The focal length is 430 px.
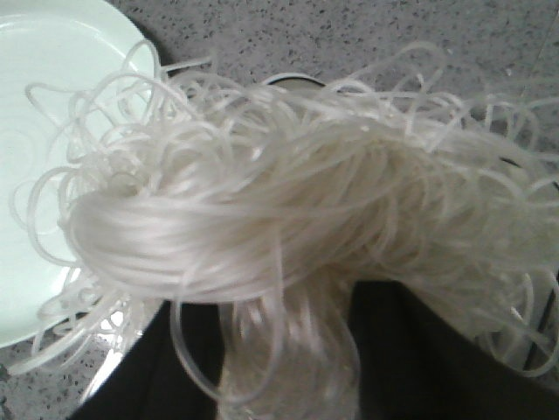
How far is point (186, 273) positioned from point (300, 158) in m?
0.039

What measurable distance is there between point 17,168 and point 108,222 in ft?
0.466

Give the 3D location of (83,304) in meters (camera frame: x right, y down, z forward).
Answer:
(-0.080, 0.043, 0.179)

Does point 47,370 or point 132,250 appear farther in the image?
point 47,370

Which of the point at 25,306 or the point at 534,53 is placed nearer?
the point at 25,306

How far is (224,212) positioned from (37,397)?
6.17 inches

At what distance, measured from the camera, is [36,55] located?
22.4 cm

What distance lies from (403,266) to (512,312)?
0.279 ft

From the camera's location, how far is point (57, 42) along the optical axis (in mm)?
223

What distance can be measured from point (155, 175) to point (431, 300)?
8.0cm

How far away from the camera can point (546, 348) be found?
0.178 m

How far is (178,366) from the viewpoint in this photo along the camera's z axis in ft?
0.272

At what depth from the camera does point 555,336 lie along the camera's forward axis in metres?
0.181

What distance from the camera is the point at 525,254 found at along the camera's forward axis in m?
0.148

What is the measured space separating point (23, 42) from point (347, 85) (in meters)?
0.169

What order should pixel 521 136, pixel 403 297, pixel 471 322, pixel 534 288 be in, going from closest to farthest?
pixel 403 297 → pixel 471 322 → pixel 534 288 → pixel 521 136

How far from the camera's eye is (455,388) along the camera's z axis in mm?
73

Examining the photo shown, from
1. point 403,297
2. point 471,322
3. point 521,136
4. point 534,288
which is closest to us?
point 403,297

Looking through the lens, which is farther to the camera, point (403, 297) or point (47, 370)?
point (47, 370)

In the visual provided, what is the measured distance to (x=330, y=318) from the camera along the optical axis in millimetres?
99

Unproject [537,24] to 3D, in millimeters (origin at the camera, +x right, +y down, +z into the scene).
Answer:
(132, -88, 219)

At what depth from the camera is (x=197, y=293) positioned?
0.095 m

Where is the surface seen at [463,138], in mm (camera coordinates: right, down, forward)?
(68, -22, 158)
